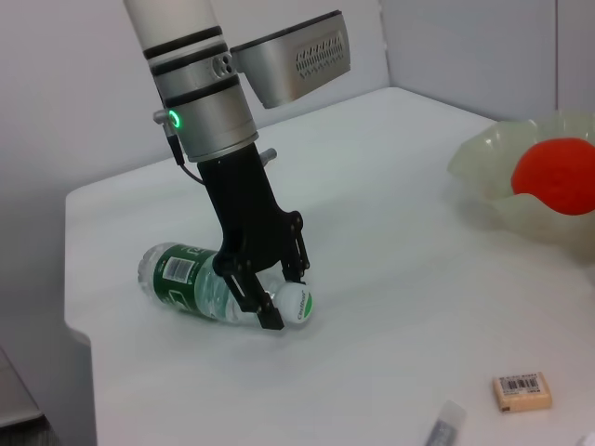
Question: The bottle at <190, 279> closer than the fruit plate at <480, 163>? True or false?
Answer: true

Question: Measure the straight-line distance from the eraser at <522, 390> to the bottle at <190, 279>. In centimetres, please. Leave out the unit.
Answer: 28.0

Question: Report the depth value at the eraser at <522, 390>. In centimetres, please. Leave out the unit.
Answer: 36.4

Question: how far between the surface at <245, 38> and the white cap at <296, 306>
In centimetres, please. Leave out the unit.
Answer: 59.6

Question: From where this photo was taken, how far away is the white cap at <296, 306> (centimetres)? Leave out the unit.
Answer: 45.2

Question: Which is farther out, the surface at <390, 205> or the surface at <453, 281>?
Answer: surface at <390, 205>

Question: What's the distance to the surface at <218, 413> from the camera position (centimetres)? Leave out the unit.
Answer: 41.8

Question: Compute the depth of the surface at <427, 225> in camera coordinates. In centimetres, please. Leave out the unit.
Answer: 58.8

